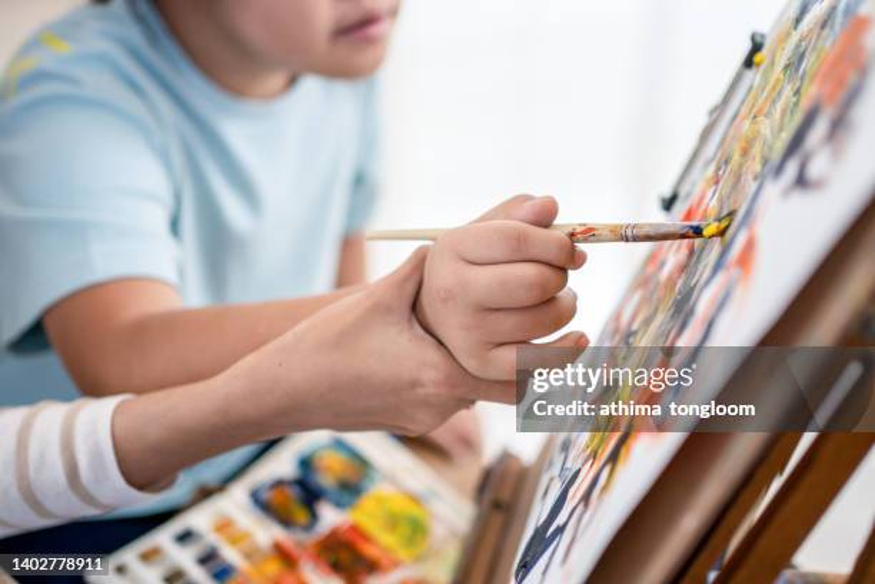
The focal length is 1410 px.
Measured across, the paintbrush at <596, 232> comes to 0.9 cm.
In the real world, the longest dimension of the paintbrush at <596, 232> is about 18.0 cm.
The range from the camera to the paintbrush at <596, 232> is 71.3 cm.
